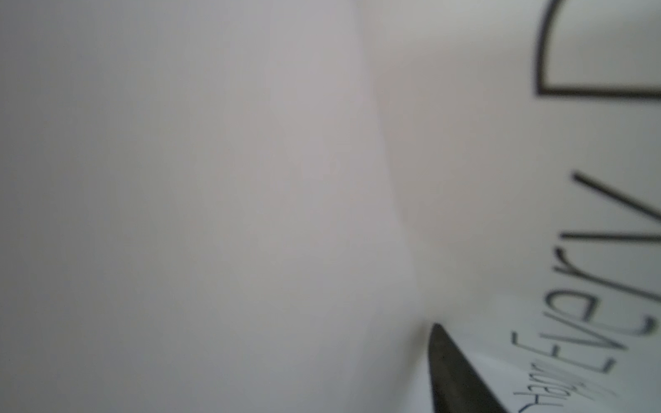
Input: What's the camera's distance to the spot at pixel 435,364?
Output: about 0.075 m
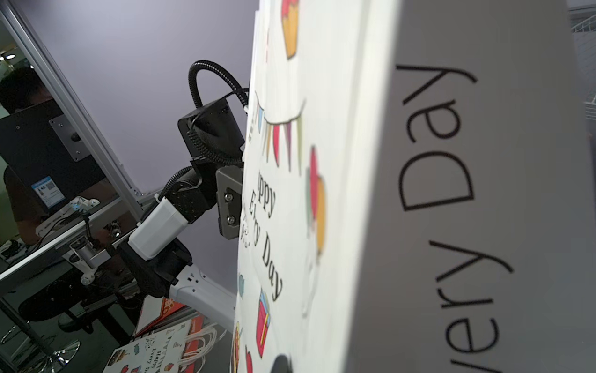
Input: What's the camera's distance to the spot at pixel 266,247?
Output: about 0.129 m
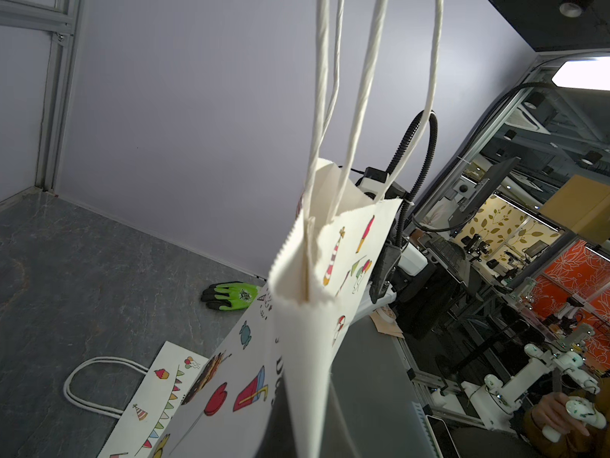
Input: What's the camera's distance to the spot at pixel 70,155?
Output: about 0.657 m
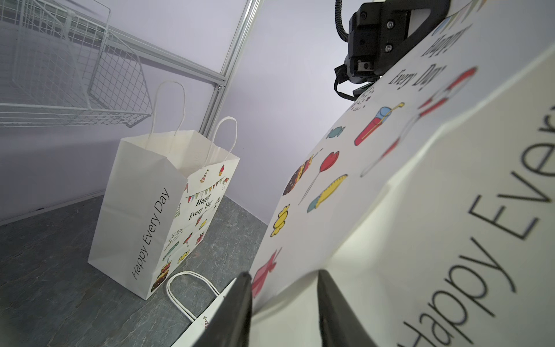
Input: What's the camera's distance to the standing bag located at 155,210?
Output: about 0.346 m
